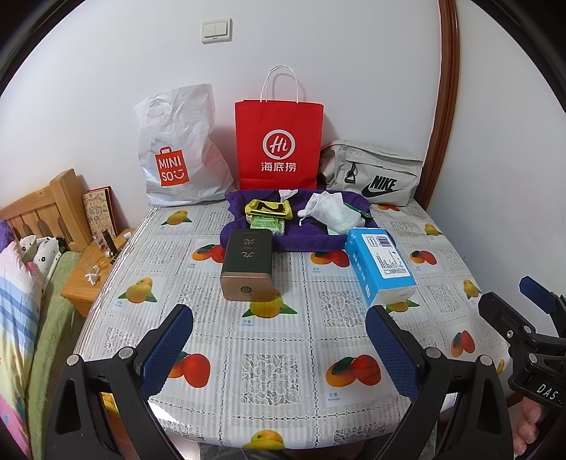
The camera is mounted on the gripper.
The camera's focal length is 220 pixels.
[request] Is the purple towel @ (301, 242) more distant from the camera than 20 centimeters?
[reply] yes
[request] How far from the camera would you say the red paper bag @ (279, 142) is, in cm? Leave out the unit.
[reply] 52.4
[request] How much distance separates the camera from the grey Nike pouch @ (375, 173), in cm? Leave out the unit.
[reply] 57.1
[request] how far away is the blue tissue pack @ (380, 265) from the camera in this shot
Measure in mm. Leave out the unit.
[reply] 348
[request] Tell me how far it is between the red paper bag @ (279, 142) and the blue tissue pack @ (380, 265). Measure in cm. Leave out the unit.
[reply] 39.4
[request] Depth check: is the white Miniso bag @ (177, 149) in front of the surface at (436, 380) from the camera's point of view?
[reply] no
